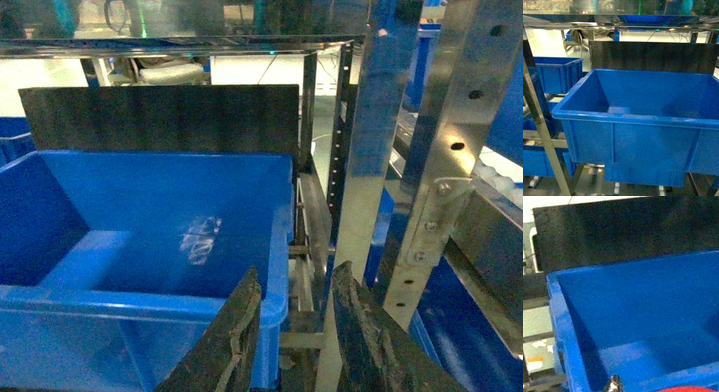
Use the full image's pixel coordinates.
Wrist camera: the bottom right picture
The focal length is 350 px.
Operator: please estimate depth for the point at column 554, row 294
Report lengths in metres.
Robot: Depth: 0.517 m.
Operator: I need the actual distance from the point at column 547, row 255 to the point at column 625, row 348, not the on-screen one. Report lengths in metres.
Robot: Approximately 0.219 m.
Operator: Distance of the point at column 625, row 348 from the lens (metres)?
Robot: 0.657 m, roughly.
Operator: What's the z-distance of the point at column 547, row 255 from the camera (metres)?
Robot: Roughly 0.596 m.
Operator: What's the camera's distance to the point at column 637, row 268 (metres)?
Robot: 0.620 m, roughly.
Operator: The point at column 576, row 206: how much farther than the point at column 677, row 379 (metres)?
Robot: It's 0.278 m farther away.
